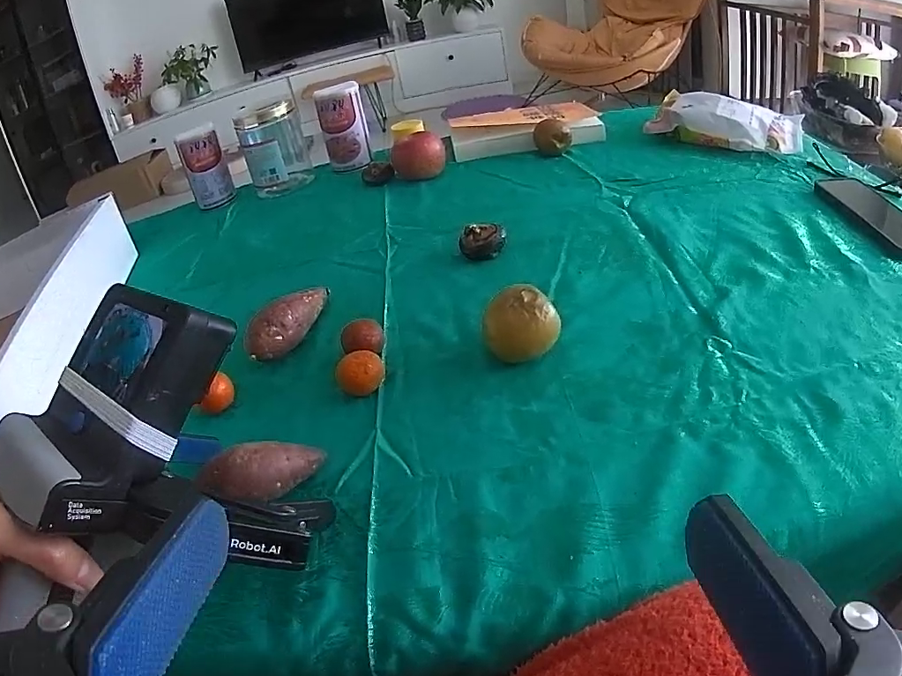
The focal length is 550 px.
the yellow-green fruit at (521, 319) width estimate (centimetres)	5.0
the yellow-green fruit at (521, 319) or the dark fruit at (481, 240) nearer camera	yellow-green fruit
